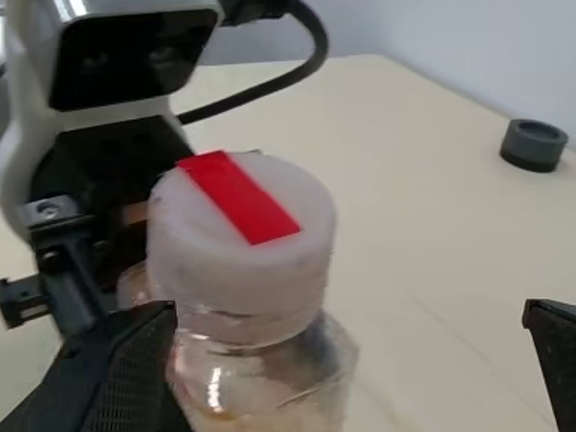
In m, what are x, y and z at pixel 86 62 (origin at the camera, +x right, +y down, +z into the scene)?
(-0.052, -0.040, 0.156)

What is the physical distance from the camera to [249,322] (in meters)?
0.131

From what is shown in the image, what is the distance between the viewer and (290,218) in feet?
0.438

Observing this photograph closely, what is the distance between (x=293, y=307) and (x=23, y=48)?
104 millimetres

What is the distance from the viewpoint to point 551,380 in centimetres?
9.4

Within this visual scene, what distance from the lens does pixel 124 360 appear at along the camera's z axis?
7.8 centimetres

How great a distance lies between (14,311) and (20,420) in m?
0.121

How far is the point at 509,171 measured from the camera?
63.5 centimetres

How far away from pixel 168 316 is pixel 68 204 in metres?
0.086

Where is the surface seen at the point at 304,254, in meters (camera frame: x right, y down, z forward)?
(0.004, 0.009, 0.127)

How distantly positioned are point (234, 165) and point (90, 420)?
87mm

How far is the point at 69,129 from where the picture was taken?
18.6 cm

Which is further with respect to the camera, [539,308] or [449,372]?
[449,372]

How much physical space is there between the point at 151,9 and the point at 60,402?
110 mm

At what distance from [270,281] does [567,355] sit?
0.197ft

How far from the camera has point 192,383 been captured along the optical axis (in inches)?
5.38

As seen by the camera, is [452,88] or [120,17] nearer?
[120,17]

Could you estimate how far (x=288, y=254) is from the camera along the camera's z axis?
0.126 metres

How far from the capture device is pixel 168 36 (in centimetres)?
16.1

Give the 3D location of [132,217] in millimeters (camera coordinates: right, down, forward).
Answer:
(-46, 1, 175)

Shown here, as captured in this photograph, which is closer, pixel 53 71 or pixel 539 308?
pixel 539 308

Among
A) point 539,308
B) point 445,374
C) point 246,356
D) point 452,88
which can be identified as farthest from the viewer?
point 452,88

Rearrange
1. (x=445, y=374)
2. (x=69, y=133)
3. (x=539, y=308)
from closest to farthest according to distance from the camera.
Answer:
(x=539, y=308), (x=69, y=133), (x=445, y=374)
